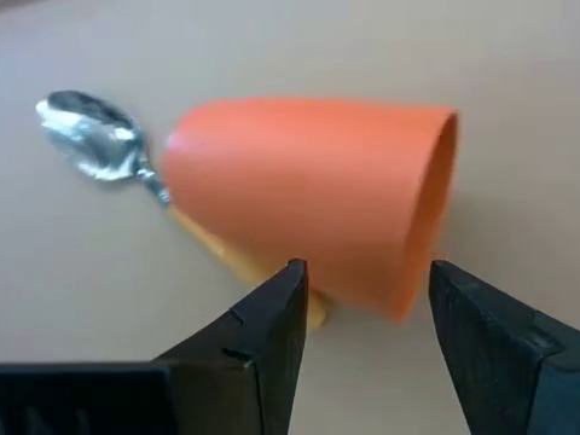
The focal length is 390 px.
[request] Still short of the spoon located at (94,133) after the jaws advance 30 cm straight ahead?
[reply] no
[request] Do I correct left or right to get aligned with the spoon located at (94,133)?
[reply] Left for the spoon located at (94,133).
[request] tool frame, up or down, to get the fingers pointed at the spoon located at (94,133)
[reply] Move the gripper up.
